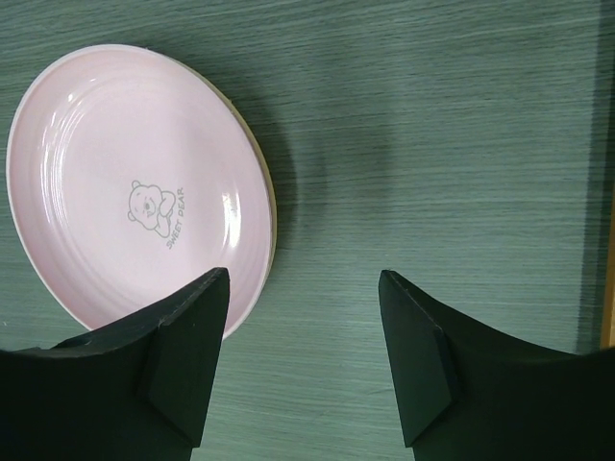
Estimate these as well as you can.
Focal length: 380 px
Distance from camera: which is greater, the point at [221, 271] or the point at [398, 265]?
Options: the point at [398, 265] | the point at [221, 271]
-> the point at [398, 265]
Distance from camera: which is greater, the point at [452, 85] or the point at [277, 180]?
Options: the point at [277, 180] | the point at [452, 85]
-> the point at [277, 180]
Distance from camera: which is greater, the point at [325, 423] or the point at [548, 300]?
Options: the point at [548, 300] | the point at [325, 423]
-> the point at [325, 423]
Can you estimate how far the point at [452, 85] is from the point at [398, 265]?
Options: 5.2 cm | 22.5 cm | 10.8 cm | 2.5 cm
-> 10.8 cm
Could you estimate how far the point at [66, 181] is from the camera?
Options: 52.2 cm | 26.4 cm | 103.2 cm | 204.2 cm
-> 26.4 cm
Q: distance between the point at [548, 300] and the point at [66, 181]?
Options: 32.5 cm | 15.9 cm
-> 32.5 cm
